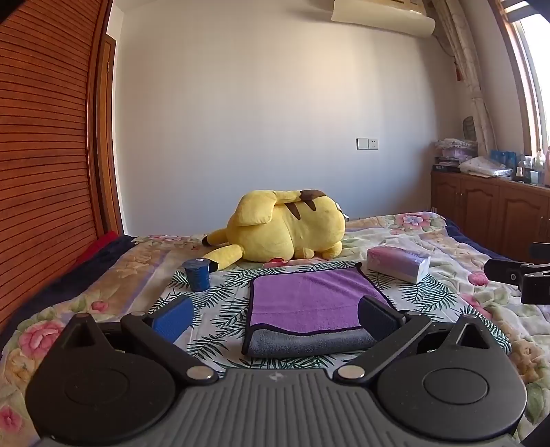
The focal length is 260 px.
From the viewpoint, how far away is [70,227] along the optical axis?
2.072 feet

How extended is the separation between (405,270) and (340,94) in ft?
5.023

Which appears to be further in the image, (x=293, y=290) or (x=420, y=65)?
(x=420, y=65)

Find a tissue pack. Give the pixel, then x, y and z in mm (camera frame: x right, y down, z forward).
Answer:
(399, 263), at (293, 61, 567)

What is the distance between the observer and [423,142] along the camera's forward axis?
5.544 ft

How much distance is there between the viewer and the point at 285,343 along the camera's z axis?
36.0 cm

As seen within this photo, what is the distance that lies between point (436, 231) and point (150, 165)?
1.852m

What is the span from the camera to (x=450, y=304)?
0.435 metres

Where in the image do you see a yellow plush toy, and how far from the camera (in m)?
[285, 227], 0.787 m

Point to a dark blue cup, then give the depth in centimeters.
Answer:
(197, 275), 56.4 centimeters

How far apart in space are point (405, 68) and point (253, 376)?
2268 millimetres

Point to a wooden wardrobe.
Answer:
(44, 155)

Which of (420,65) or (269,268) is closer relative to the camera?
(269,268)

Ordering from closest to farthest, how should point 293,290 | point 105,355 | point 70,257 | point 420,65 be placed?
point 105,355 → point 293,290 → point 70,257 → point 420,65

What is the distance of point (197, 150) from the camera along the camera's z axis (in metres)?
1.672

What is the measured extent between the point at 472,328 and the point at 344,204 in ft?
5.977

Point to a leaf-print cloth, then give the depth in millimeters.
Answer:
(219,309), 503 millimeters

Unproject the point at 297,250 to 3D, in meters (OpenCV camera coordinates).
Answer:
(0.061, 0.040, 0.802)

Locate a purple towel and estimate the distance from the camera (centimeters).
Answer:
(309, 303), 50.1 centimeters

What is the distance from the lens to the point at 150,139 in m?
1.617

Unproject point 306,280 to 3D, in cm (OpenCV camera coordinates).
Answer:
(6.8, 10.1, 60.3)

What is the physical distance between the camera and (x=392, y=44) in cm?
146.0

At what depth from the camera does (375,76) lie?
155.3cm
